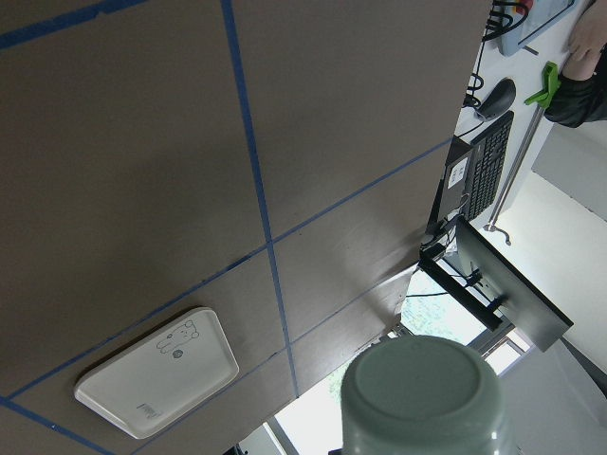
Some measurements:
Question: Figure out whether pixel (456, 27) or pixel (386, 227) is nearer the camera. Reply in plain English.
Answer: That would be pixel (456, 27).

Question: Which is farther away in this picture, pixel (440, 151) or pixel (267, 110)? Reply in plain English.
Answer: My answer is pixel (440, 151).

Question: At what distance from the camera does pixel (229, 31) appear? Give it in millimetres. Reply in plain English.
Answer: The depth is 403 mm.

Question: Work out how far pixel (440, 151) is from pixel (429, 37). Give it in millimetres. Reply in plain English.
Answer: roughly 273 mm

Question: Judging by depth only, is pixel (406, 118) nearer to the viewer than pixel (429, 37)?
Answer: No

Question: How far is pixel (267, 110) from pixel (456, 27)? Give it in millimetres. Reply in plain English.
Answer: Approximately 304 mm.

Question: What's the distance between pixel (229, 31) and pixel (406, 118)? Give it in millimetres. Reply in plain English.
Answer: Straight line: 352 mm.

